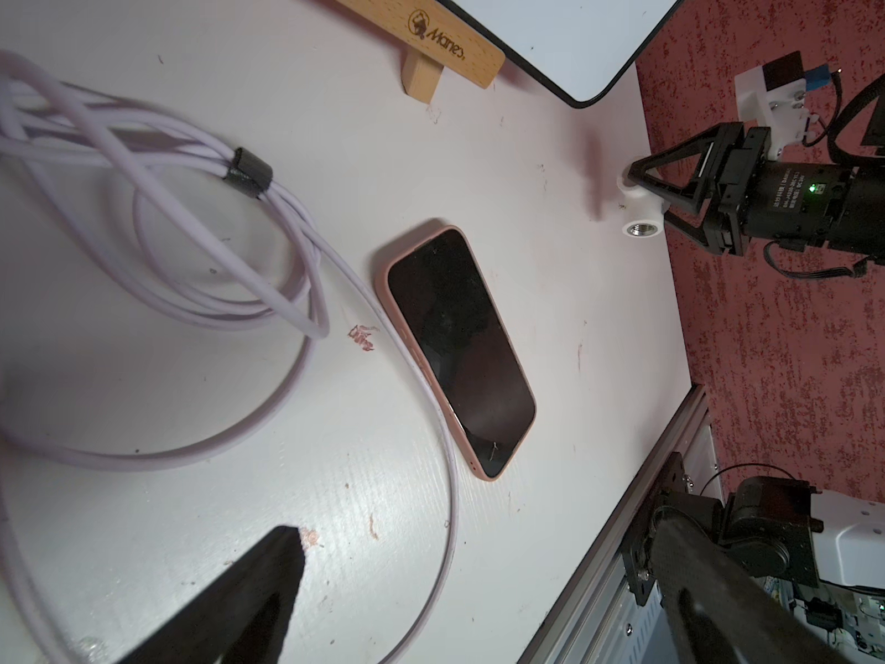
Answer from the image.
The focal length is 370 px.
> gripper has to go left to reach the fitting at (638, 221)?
no
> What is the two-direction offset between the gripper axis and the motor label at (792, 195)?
right 24.2 cm; up 4.5 cm
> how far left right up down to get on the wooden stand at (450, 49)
left 1.5 cm; up 12.2 cm
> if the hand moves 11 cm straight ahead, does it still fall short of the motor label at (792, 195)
yes
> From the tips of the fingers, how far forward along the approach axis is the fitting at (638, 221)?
33.2 cm
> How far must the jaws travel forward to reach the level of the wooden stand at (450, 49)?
16.9 cm
